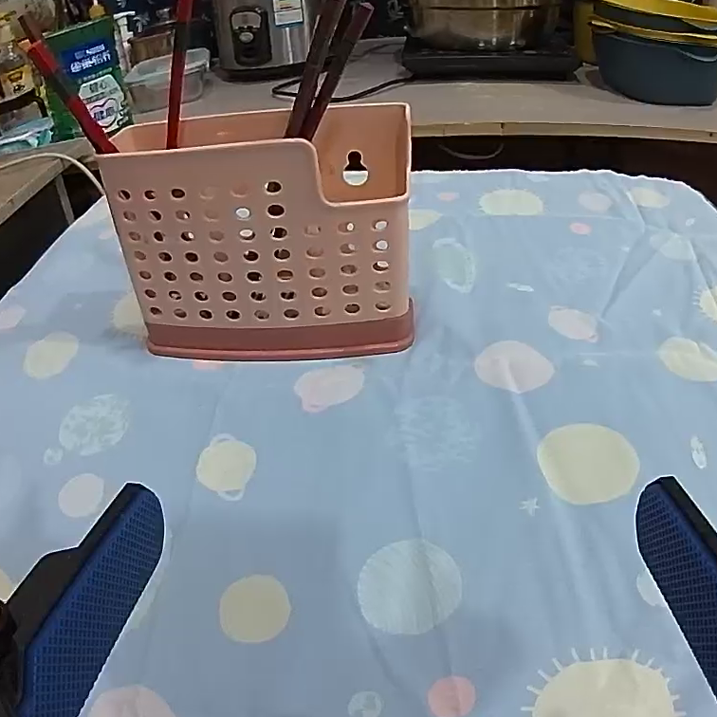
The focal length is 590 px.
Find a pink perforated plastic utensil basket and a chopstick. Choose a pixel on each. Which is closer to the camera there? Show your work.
Pink perforated plastic utensil basket: pixel (263, 247), depth ~ 33.1 cm
Chopstick: pixel (310, 126), depth ~ 29.0 cm
Comparison: 29.0 < 33.1
Closer: chopstick
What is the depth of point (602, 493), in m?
0.28
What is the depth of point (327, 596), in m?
0.24
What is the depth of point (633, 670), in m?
0.20
